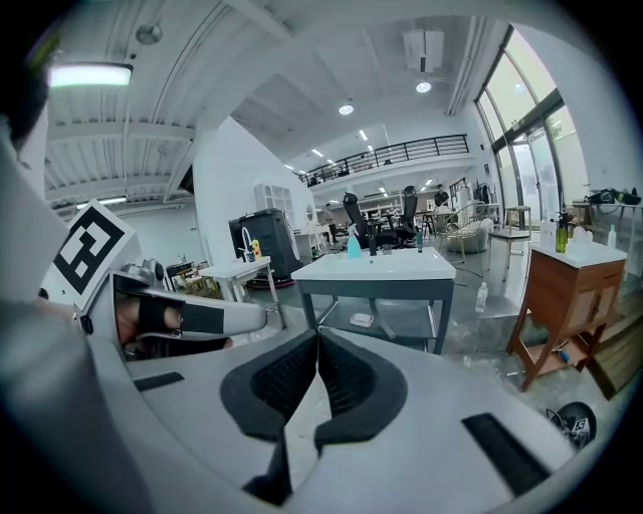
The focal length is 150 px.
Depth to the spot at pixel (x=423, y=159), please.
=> Approximately 4414 mm
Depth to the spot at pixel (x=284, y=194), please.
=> Approximately 3673 mm
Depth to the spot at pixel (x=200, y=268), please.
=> Approximately 1887 mm
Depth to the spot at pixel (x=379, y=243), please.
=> Approximately 1915 mm
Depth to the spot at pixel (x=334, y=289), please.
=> Approximately 659 mm
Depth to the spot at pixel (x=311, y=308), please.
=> Approximately 824 mm
